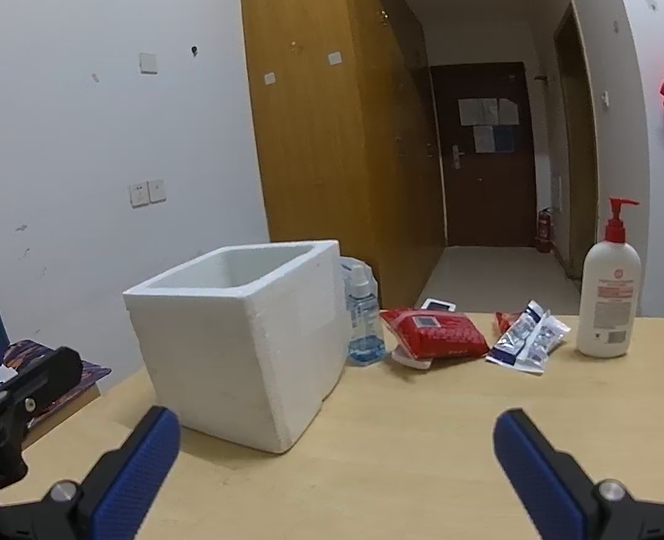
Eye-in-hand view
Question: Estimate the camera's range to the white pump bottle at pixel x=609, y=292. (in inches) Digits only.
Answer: 14

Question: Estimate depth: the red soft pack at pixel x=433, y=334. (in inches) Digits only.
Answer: 16

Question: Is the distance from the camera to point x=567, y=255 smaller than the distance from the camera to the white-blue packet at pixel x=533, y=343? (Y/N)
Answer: N

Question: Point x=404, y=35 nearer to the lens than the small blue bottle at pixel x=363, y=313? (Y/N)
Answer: N

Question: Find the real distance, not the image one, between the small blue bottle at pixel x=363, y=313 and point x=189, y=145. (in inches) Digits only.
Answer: 52

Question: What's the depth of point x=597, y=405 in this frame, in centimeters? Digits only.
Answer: 30

